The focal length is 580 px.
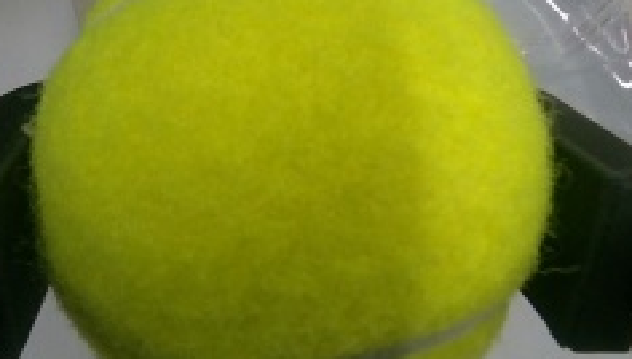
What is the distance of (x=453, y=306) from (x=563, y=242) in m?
0.03

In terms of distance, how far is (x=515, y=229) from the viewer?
0.233 feet

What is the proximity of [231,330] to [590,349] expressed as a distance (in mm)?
54

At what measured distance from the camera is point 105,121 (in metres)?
0.06

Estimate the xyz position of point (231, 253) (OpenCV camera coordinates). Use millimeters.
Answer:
(-9, 8, 60)

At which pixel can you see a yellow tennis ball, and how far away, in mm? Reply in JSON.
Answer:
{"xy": [290, 172], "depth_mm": 61}

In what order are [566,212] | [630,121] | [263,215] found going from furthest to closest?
[630,121] → [566,212] → [263,215]

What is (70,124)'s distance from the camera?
0.213ft

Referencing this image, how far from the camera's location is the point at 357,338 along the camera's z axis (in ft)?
0.21

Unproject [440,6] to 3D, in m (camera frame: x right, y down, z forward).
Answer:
(0.015, -0.021, 0.072)

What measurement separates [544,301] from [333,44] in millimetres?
53

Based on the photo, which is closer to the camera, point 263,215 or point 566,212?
point 263,215

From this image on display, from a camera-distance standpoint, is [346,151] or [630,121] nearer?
[346,151]

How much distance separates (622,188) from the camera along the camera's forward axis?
0.260 ft

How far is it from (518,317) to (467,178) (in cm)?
22.1

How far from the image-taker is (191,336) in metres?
0.06

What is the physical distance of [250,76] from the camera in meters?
0.06

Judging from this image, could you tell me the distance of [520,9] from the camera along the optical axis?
1.013 ft
